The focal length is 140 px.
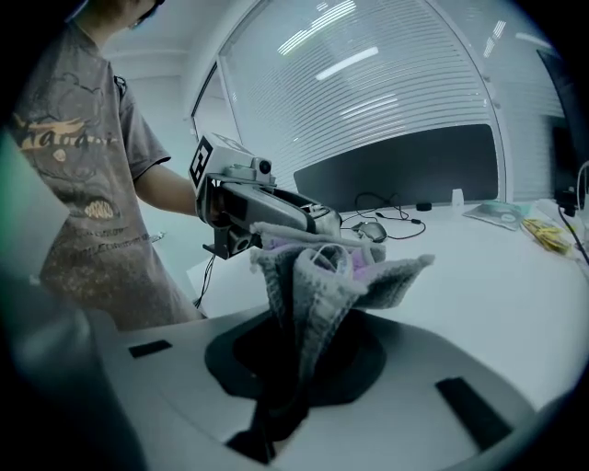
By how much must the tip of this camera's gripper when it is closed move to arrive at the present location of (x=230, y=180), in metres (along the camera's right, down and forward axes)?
(-0.057, -0.104, 0.014)

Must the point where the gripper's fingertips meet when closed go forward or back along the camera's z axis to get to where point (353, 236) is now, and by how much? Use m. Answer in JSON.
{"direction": "forward", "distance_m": 0.262}

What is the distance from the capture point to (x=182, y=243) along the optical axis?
1.30m

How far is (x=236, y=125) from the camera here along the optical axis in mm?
813

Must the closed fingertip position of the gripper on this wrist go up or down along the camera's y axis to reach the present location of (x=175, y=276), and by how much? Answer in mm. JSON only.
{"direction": "down", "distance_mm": 439}

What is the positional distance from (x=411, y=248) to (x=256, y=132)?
971mm

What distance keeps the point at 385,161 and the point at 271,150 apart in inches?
23.81

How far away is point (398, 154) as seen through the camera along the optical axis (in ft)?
1.22

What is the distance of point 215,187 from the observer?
12.0 centimetres

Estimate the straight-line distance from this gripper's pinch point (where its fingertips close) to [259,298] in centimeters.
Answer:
17.7

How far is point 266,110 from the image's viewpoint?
0.64m

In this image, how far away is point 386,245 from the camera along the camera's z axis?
28.2 centimetres

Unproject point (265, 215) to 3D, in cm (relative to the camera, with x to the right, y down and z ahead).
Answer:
(-2.4, -1.3, 10.0)

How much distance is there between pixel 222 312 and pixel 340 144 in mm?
684

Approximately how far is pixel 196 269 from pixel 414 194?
0.91 meters

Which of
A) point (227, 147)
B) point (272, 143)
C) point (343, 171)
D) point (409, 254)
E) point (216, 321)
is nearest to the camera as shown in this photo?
point (216, 321)

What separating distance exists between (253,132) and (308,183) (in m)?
0.54

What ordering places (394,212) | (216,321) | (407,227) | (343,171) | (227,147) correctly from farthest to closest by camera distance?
(343,171)
(394,212)
(407,227)
(227,147)
(216,321)

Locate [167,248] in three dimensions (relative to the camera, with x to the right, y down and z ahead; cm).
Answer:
(-142.1, 16.4, 119.7)

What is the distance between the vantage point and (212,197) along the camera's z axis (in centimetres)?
12.2

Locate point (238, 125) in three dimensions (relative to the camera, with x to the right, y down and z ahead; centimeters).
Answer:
(-41.9, -77.4, 80.2)

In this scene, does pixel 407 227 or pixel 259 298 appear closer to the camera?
pixel 259 298

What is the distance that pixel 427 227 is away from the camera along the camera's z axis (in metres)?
0.28

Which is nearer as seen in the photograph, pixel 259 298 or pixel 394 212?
pixel 259 298

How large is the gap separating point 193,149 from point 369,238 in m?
2.01

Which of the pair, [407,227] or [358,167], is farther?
[358,167]

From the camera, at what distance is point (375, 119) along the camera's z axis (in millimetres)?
386
